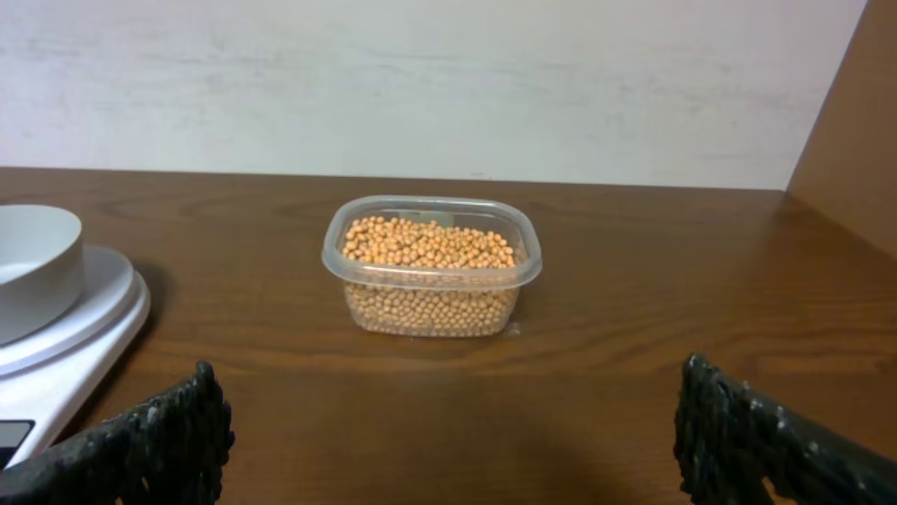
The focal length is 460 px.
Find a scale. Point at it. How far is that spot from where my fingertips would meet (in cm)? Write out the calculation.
Where the fingertips would meet: at (443, 417), depth ≈ 9.5 cm
Scale: at (58, 362), depth ≈ 27.7 cm
Ahead = object depth − fingertip depth = 27.7 − 9.5 = 18.2 cm
Right of the fingertips ≈ -23.7 cm
Down from the fingertips ≈ 3.5 cm
Straight-line distance = √(ahead² + right² + down²) = √(18.2² + (-23.7)² + 3.5²) = 30.1 cm
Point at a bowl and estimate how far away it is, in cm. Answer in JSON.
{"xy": [42, 264], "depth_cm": 26.3}
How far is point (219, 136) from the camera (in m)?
0.573
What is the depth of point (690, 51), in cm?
56.4
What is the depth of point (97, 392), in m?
0.296
